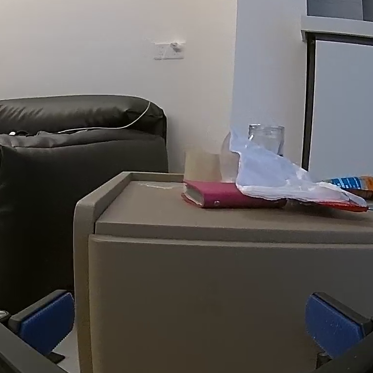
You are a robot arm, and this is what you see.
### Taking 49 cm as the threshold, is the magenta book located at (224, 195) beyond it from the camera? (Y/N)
N

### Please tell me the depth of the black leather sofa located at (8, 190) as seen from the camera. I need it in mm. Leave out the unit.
782

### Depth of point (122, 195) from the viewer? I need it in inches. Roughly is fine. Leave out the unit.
17

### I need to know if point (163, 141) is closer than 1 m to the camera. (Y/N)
N

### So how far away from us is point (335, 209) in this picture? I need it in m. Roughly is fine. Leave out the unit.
0.40

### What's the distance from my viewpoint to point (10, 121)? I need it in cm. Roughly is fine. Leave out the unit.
175

